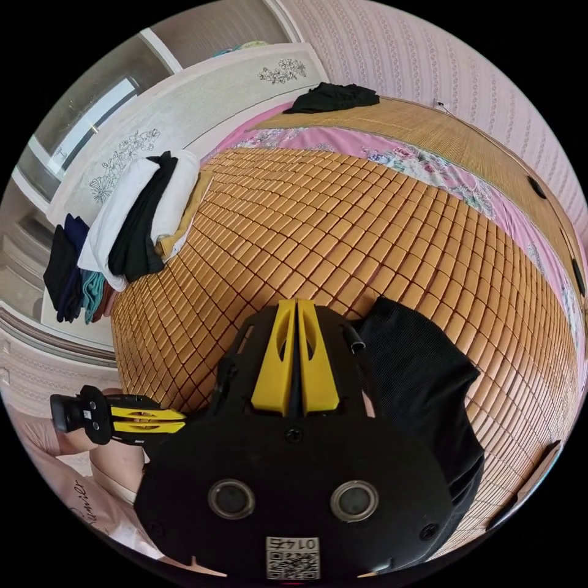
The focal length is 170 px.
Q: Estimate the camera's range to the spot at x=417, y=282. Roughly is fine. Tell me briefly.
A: I'd estimate 0.21 m.
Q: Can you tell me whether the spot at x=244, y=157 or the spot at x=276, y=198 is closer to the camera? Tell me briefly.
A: The spot at x=276, y=198, I think.
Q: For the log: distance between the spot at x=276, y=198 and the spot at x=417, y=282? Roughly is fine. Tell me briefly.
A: Estimated: 0.31 m.
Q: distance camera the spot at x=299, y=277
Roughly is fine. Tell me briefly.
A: Looks like 0.25 m.
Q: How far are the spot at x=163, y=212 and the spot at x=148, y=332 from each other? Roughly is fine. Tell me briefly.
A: The distance is about 0.29 m.
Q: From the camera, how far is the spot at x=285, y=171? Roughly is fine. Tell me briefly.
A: 0.36 m.
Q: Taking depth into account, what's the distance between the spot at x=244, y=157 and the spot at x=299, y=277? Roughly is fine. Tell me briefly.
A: Just about 0.55 m.
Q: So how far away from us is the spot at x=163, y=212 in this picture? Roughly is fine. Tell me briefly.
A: Roughly 0.31 m from the viewpoint.
